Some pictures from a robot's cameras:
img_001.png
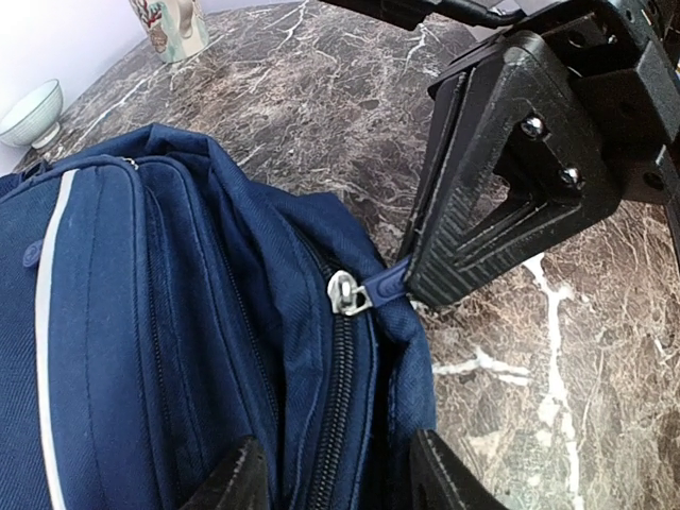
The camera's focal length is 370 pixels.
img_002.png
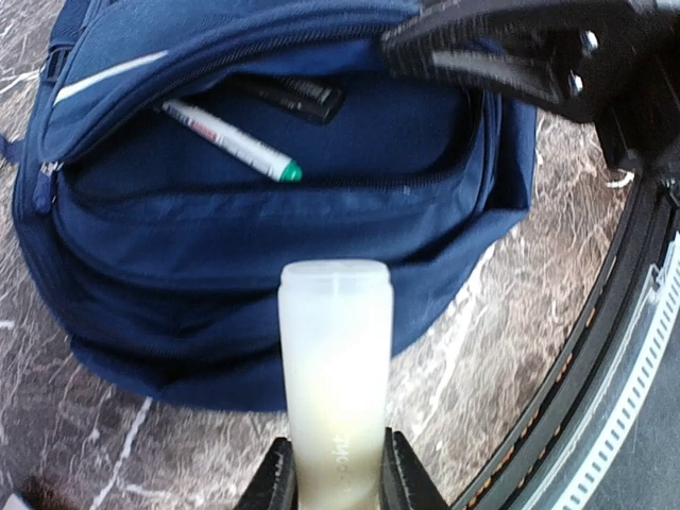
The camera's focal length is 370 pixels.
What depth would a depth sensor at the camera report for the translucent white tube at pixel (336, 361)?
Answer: approx. 70 mm
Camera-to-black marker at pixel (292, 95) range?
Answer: approx. 172 mm
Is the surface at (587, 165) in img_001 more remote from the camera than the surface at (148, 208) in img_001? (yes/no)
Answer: no
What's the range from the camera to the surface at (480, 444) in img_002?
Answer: approx. 215 mm
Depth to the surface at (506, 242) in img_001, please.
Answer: approx. 107 mm
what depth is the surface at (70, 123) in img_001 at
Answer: approx. 381 mm
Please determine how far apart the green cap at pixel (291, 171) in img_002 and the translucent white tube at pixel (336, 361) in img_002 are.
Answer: approx. 118 mm
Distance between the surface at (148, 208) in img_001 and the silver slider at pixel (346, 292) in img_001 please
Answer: approx. 91 mm
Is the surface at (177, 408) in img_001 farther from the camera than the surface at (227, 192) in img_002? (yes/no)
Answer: no
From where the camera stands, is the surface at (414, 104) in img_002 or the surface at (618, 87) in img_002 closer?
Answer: the surface at (618, 87) in img_002
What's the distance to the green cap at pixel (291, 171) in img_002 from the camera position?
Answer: approx. 169 mm
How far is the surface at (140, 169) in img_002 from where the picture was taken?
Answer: approx. 178 mm
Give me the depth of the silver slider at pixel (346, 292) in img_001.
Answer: approx. 114 mm
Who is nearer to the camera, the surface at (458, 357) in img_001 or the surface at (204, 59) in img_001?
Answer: the surface at (458, 357) in img_001
